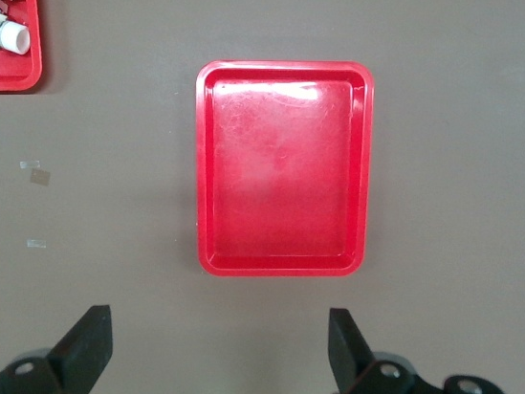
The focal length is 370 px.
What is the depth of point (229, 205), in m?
0.602
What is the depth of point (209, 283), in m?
0.625
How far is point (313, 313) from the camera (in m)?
0.635
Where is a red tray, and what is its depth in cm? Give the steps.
Position in the image: (285, 126)
Edges: (284, 61), (284, 275)
Span in the image = 275 − 61 = 214 px
Real span ≈ 33.1 cm
Depth = focal length × real span / span in the image = 370 × 33.1 / 214 = 57.2 cm
